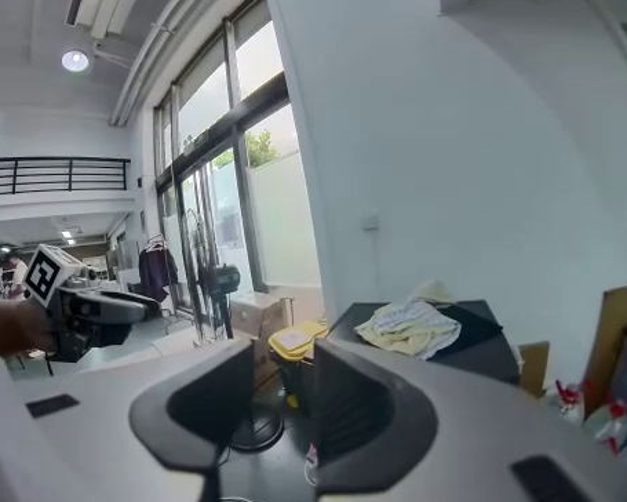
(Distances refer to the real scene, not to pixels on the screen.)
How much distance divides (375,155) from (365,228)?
429 mm

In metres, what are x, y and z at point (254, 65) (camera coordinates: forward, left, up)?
(1.847, 0.622, 2.173)

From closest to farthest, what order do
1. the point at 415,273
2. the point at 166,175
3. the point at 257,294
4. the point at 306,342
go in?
the point at 415,273 → the point at 306,342 → the point at 257,294 → the point at 166,175

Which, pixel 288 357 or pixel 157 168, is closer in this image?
pixel 288 357

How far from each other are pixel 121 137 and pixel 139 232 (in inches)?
101.99

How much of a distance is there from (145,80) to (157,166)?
1789 millimetres

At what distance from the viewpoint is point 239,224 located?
7.437ft

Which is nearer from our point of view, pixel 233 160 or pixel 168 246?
pixel 233 160

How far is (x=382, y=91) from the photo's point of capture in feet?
3.359

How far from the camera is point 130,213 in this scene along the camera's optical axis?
3.708 metres

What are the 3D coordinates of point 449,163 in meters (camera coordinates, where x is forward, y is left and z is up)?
(0.946, -0.712, 0.433)

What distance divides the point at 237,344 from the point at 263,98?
2.259 meters

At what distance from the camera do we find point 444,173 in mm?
970

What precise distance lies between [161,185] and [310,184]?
3.513 m

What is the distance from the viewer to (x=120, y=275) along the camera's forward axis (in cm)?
320.8

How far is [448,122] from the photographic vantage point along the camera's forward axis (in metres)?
0.900

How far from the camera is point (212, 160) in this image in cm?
241.3

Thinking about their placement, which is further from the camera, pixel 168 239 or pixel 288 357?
pixel 168 239

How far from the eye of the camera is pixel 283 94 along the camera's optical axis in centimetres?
162.3

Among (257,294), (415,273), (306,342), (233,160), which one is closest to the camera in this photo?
(415,273)

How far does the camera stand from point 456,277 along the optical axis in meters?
1.014

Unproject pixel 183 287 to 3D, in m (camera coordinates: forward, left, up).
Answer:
(3.331, 2.336, -0.702)

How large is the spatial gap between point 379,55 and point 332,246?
4.091 feet
